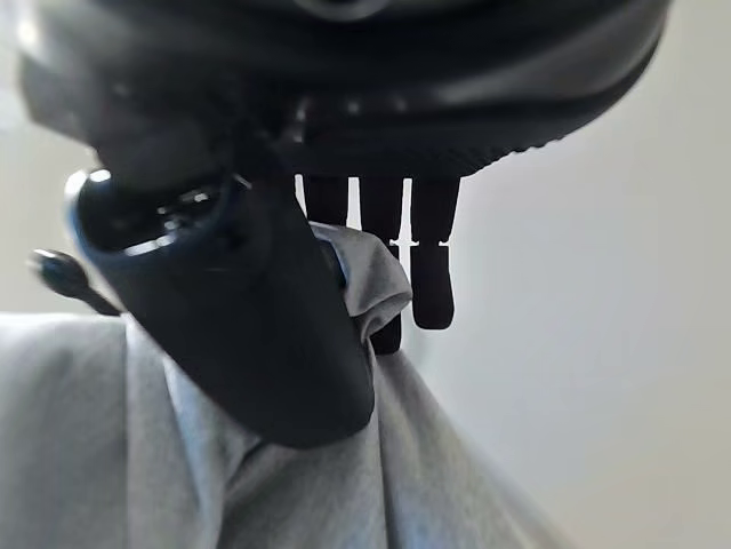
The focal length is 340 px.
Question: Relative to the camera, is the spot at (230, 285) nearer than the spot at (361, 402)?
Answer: Yes

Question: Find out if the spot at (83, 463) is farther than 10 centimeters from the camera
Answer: No

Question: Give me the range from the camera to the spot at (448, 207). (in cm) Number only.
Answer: 14.2

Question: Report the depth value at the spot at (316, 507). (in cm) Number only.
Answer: 8.2

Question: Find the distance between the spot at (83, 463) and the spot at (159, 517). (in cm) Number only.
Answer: 2.0

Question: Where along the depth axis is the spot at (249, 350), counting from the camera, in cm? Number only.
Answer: 7.2

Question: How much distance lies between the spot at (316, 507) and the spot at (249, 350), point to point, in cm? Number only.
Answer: 4.3

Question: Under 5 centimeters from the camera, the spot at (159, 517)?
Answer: No

